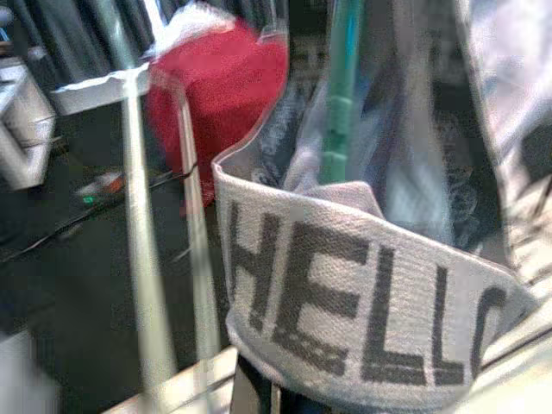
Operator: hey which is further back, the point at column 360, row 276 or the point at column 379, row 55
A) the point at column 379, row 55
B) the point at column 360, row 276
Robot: A) the point at column 379, row 55
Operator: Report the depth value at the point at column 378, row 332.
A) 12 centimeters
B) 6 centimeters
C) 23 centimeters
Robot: B) 6 centimeters
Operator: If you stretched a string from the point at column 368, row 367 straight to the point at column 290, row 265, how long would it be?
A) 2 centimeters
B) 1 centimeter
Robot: A) 2 centimeters
